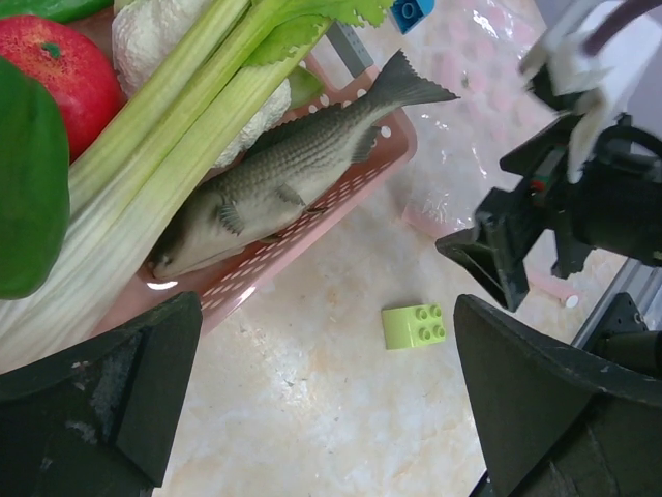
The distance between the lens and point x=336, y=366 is 0.333 meters.
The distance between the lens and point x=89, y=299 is 0.202 meters.
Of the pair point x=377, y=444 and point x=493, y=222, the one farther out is point x=377, y=444.
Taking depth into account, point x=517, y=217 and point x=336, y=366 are 0.168 meters apart.
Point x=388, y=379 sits 0.355 meters from the camera.
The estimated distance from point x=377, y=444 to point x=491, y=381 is 0.250 meters.
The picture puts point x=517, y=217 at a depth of 0.245 meters.
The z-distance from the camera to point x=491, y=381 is 0.115 meters.
